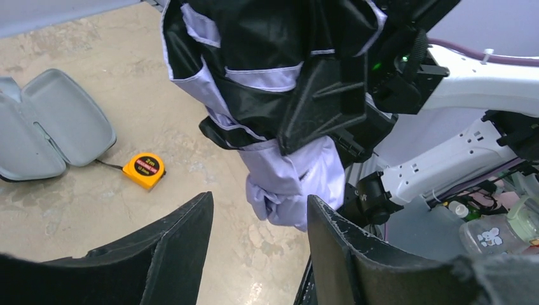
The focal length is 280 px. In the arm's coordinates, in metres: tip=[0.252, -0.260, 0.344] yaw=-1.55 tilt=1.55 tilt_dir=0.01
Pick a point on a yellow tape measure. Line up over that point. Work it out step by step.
Yellow tape measure: pixel (145, 171)
Going straight down, the gripper lands: below the image
Offset right in the image: about -0.085 m
Offset up in the image: about 0.200 m
Image right, in the arm's axes = (cos(yaw), sin(yaw)) = (cos(-1.55), sin(-1.55)) = (0.021, -1.000)
Image up, in the arm's axes = (-sin(yaw), cos(yaw)) = (1.000, 0.021)
Move = offset right * image right + offset up * image up = -0.085 * (0.021, -1.000) + 0.200 * (1.000, 0.021) = (0.198, 0.089) m
Goal = tip + move = (0.252, -0.260) + (0.198, 0.089) = (0.450, -0.171) m
Length of the move = sqrt(0.198^2 + 0.089^2) = 0.217 m
Lined up to begin with (within 0.02 m)? 0.217 >= 0.02, so no
